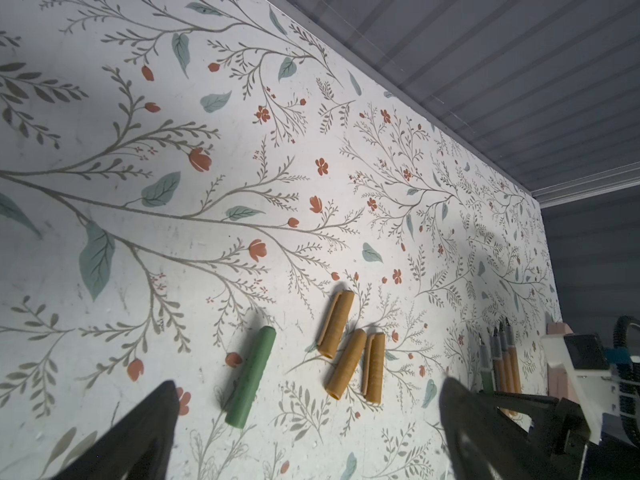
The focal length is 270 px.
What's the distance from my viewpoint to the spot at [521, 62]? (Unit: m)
I'd estimate 0.386 m.
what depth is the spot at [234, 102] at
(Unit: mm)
Looks like 216 mm.
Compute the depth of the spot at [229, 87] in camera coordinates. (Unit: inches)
8.5 in, roughly.
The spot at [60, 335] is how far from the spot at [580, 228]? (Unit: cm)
About 96.1 cm.
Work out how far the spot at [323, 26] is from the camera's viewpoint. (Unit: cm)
About 33.4 cm.
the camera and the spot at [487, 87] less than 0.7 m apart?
yes
